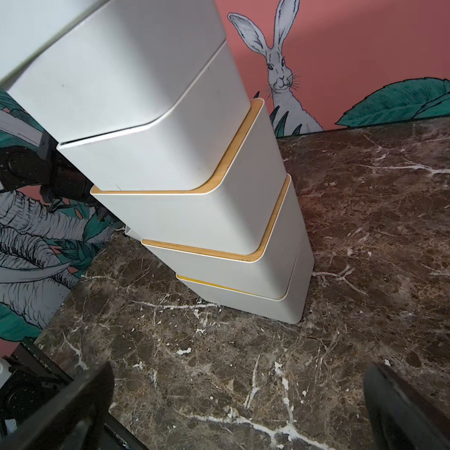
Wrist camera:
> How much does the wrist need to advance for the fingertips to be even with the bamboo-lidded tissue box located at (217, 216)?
0.150 m
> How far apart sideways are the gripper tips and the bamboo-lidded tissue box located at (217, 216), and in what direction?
0.018 m to the left
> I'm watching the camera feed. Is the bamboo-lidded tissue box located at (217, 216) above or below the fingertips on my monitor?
above
